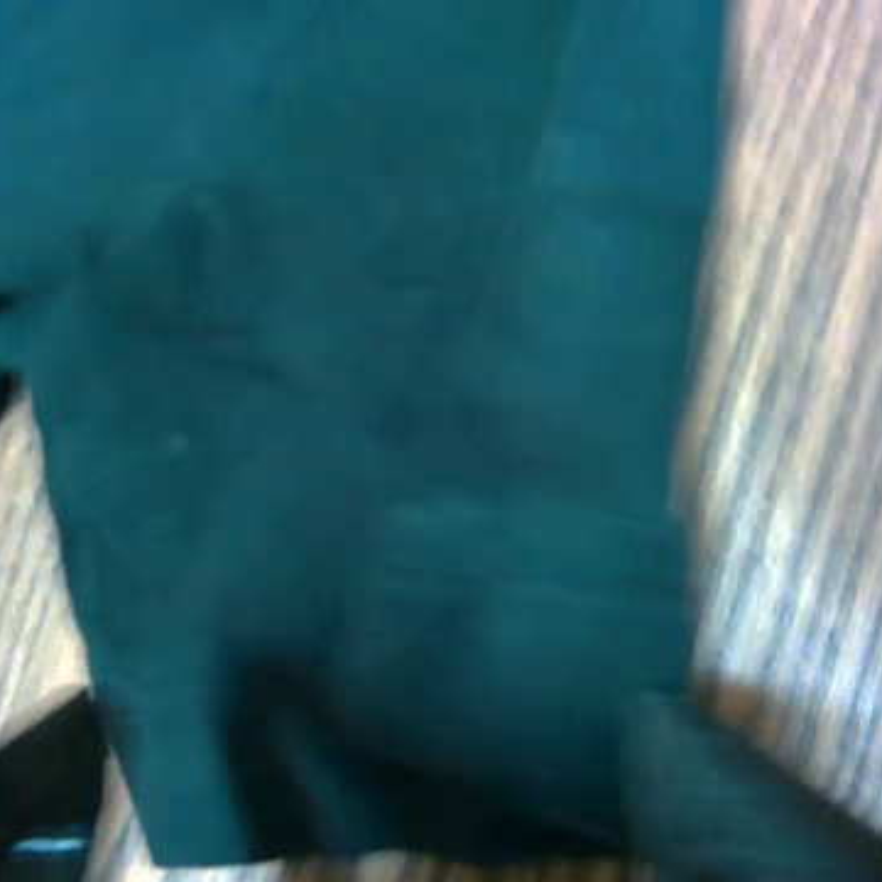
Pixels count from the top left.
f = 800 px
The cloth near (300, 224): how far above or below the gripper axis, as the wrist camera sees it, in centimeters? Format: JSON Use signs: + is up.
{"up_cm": 4.9}

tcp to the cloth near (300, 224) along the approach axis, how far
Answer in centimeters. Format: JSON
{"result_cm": 6.0}

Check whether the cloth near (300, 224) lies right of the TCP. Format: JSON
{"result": false}

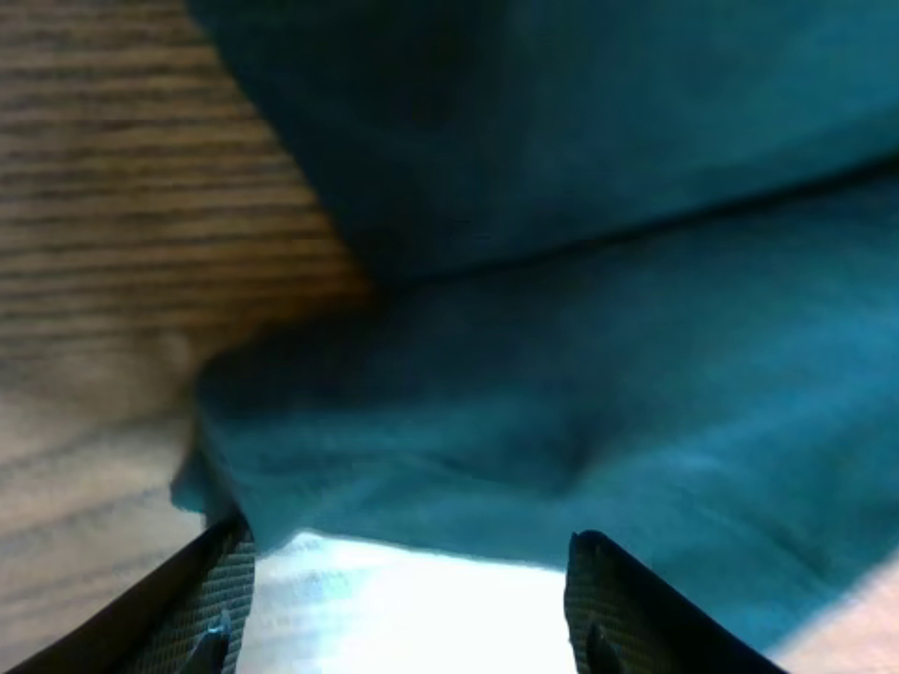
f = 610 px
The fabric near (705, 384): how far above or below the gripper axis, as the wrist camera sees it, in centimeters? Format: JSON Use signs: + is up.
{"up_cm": 2.2}

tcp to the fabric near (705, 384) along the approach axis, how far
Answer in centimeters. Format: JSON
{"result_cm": 1.4}

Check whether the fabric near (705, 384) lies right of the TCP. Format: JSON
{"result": true}

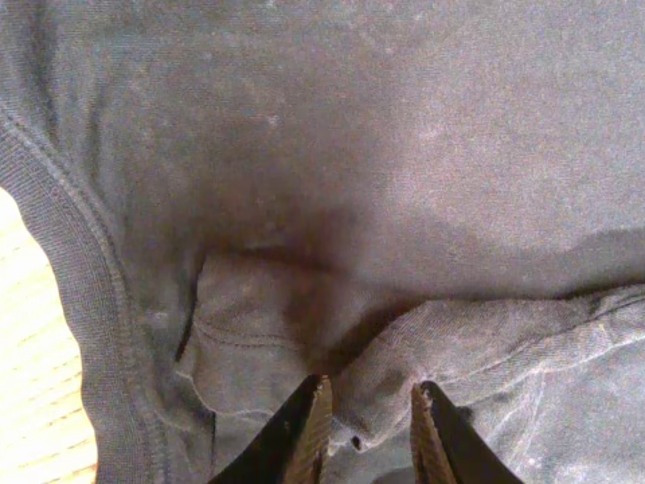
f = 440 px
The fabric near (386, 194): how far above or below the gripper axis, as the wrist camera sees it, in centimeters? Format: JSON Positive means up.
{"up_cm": 2.4}

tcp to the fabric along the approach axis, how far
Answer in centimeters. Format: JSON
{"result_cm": 6.3}

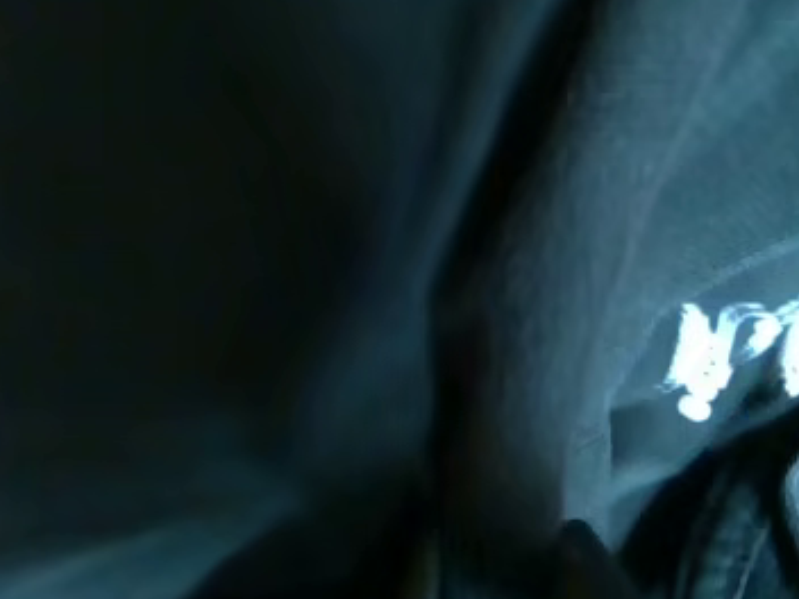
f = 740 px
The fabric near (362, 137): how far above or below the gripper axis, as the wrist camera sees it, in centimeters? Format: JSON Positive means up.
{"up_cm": 4.4}

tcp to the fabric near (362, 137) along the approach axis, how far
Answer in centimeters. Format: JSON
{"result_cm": 3.6}

